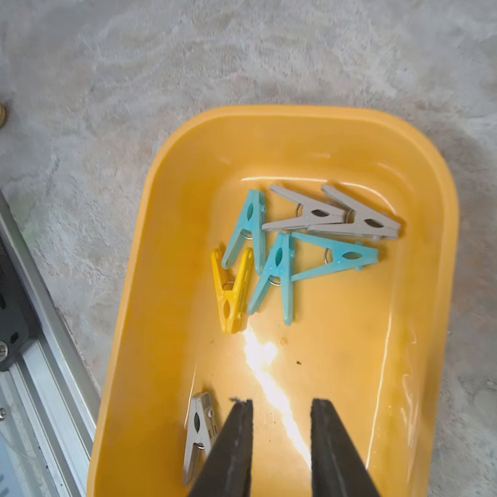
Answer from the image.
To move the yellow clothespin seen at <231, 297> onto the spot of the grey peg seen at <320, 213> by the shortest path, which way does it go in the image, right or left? Right
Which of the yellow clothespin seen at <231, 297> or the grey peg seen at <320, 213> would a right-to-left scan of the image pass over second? The yellow clothespin
